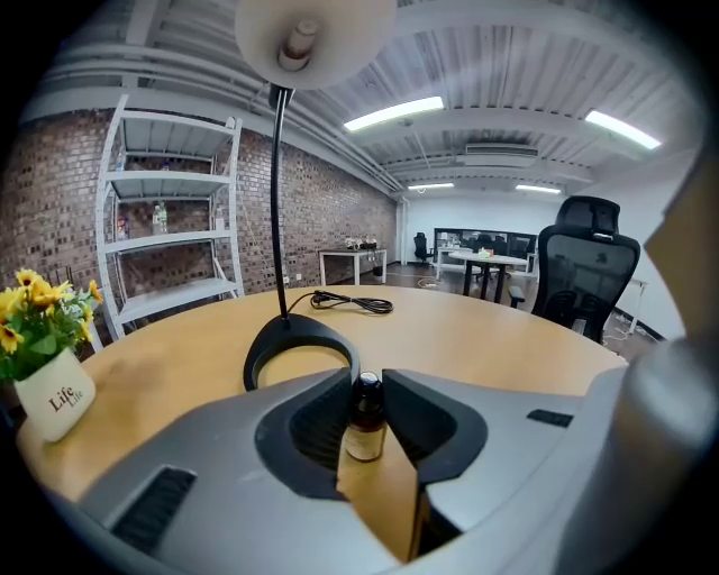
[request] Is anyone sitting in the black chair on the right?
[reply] No, it's empty
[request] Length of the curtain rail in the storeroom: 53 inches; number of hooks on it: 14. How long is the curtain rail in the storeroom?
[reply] The curtain rail in the storeroom is 53 inches long.
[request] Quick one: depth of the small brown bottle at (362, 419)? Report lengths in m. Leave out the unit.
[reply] 0.10
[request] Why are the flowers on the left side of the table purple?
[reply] They're actually yellow
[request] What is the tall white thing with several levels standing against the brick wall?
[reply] A shelving unit
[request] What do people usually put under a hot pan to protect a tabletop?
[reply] A trivet
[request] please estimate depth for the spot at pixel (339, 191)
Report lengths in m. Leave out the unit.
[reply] 3.12
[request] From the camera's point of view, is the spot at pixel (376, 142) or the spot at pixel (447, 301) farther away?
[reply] spot at pixel (376, 142)
